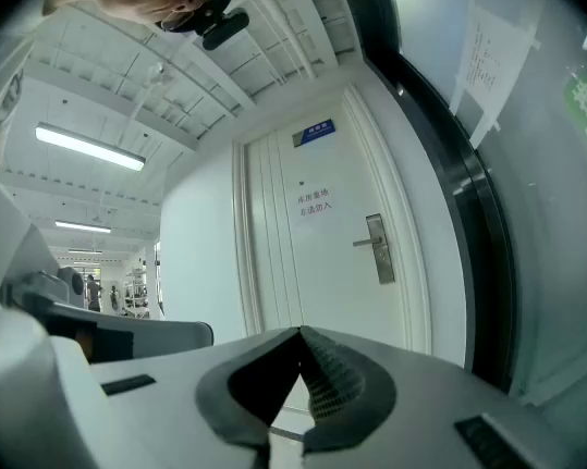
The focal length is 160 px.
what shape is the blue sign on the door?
rectangular
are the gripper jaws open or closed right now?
closed, or nearly so, at the tips
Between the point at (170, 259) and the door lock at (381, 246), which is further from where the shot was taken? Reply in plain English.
The point at (170, 259) sits farther back.
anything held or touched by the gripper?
nothing that I can see
